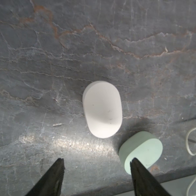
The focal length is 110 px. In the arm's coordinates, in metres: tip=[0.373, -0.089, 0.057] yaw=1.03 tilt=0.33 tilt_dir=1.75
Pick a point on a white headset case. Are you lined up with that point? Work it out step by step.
White headset case: at (101, 109)
Spot straight below the gripper: (86, 130)
Gap right in the image ≈ 0.013 m
Gap up in the image ≈ 0.033 m
Image right, in the arm's axes = (cos(yaw), sin(yaw)) = (cos(1.03), sin(1.03)) = (0.515, 0.857)
Image up, in the arm's axes = (-sin(yaw), cos(yaw)) = (-0.857, 0.515)
Move = gap right · image right + gap up · image up = 0.013 · (0.515, 0.857) + 0.033 · (-0.857, 0.515) = (-0.022, 0.028) m
Target = tip + move = (0.373, -0.089) + (-0.022, 0.028) = (0.351, -0.061) m
Distance to move = √((-0.022)² + 0.028²) = 0.036 m
Lined up (within 0.02 m)? 0.036 ≥ 0.02, so no
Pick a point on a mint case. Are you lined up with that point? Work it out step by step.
Mint case: at (140, 149)
Spot straight below the gripper: (86, 130)
Gap right in the image ≈ 0.063 m
Gap up in the image ≈ -0.020 m
Image right, in the arm's axes = (cos(yaw), sin(yaw)) = (cos(1.03), sin(1.03)) = (0.515, 0.857)
Image up, in the arm's axes = (-sin(yaw), cos(yaw)) = (-0.857, 0.515)
Move = gap right · image right + gap up · image up = 0.063 · (0.515, 0.857) + (-0.020) · (-0.857, 0.515) = (0.050, 0.044) m
Target = tip + move = (0.373, -0.089) + (0.050, 0.044) = (0.423, -0.045) m
Distance to move = √(0.050² + 0.044²) = 0.067 m
Lined up (within 0.02 m)? 0.067 ≥ 0.02, so no
